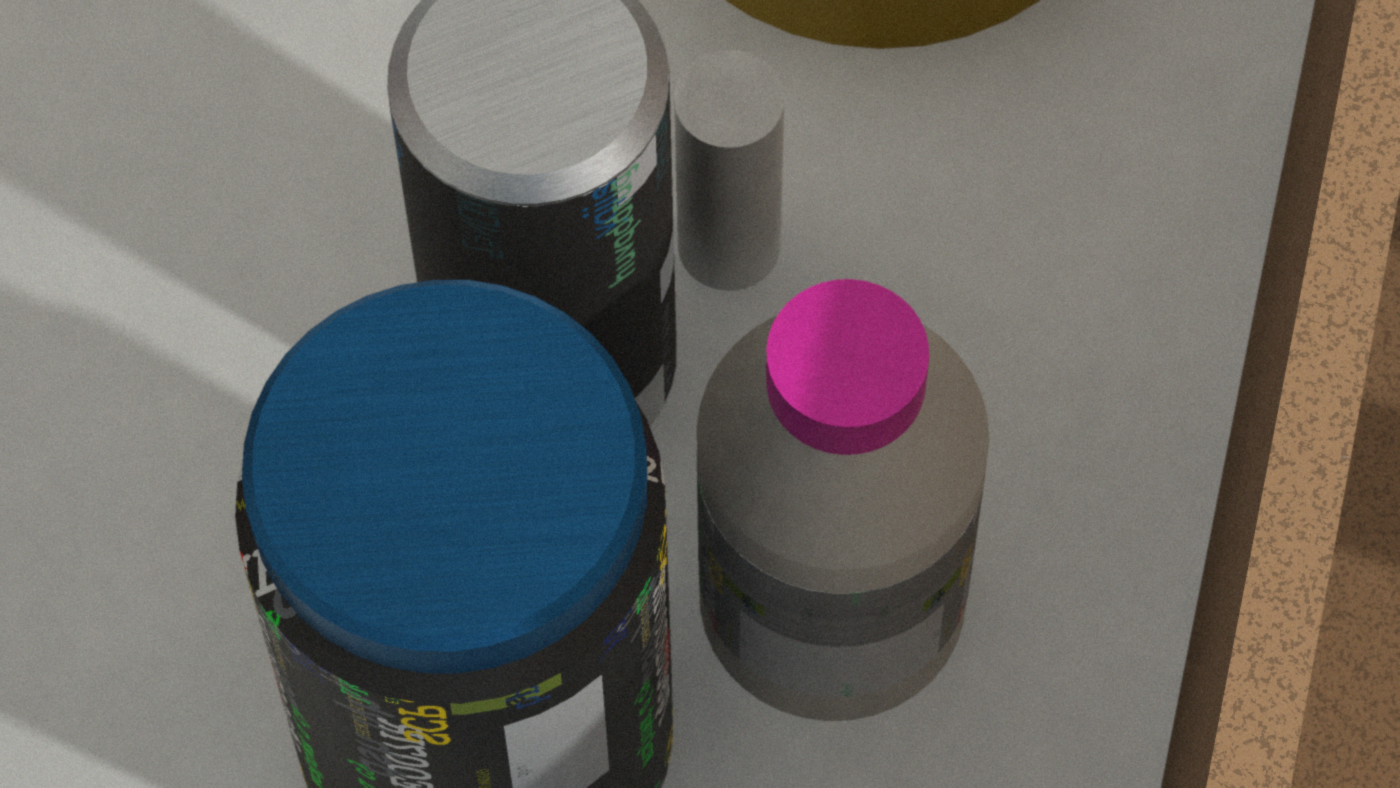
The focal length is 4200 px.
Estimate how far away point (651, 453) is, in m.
0.76
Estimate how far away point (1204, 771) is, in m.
0.66
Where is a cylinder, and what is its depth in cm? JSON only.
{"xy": [729, 168], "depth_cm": 86.0}
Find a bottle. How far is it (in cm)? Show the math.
Position in the image: (838, 503)
Edges: (697, 500), (981, 500)
Span in pixels = 981 - 697 = 284 px
True span: about 5.5 cm
Distance from the camera = focal length * true span / span in pixels = 4200 * 5.5 / 284 = 81.3 cm
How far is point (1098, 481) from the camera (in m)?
0.90
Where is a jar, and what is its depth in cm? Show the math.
Position in the image: (460, 548)
Edges: (237, 534), (666, 534)
Span in pixels = 666 - 237 = 429 px
True span: about 7.7 cm
Distance from the camera = focal length * true span / span in pixels = 4200 * 7.7 / 429 = 75.4 cm
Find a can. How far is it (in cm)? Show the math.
Position in the image: (545, 164)
Edges: (407, 216), (672, 209)
Span in pixels = sqrt((672 - 407)^2 + (216 - 209)^2) = 265 px
True span: about 5.2 cm
Distance from the camera = focal length * true span / span in pixels = 4200 * 5.2 / 265 = 82.4 cm
